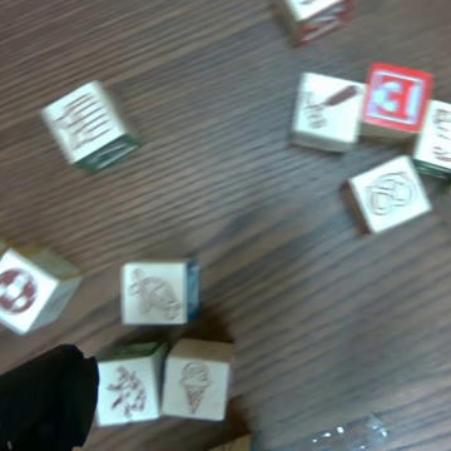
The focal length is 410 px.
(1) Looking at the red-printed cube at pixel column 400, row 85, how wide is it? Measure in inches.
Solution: 1.2
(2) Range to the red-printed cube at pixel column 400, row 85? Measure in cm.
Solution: 19.3
